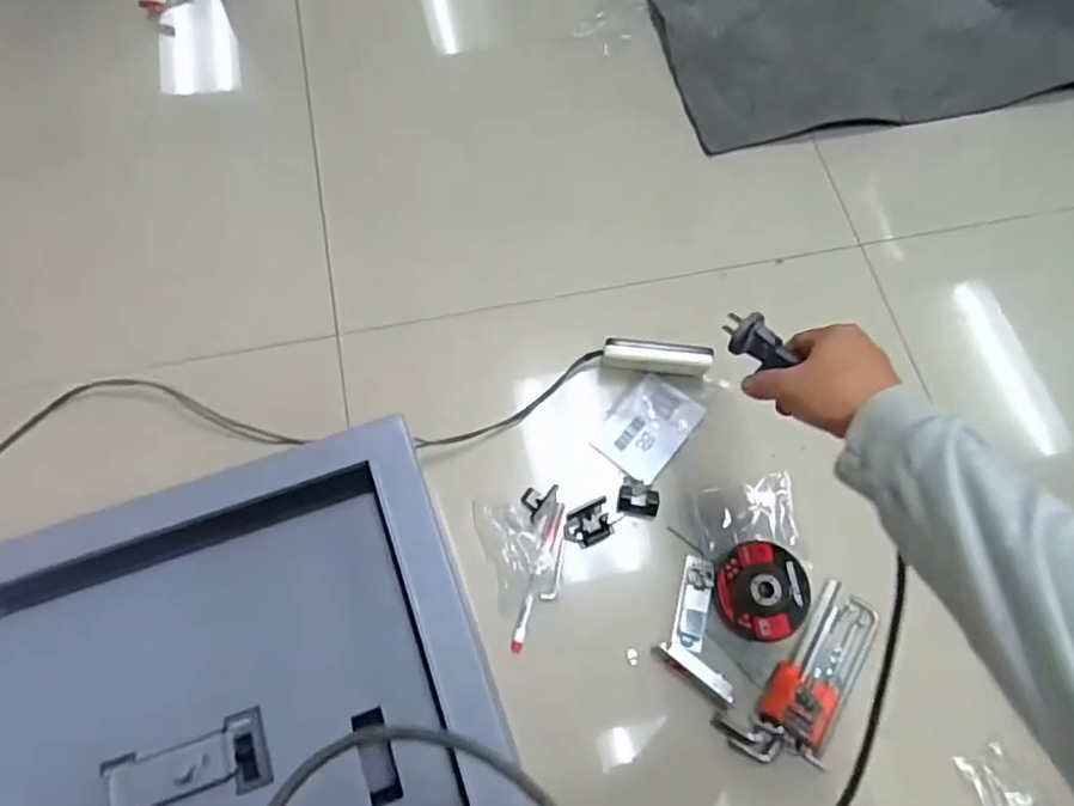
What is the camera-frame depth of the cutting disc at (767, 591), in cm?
64.8
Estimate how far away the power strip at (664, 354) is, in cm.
71.1
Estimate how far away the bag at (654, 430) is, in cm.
70.3
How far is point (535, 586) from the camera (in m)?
0.64
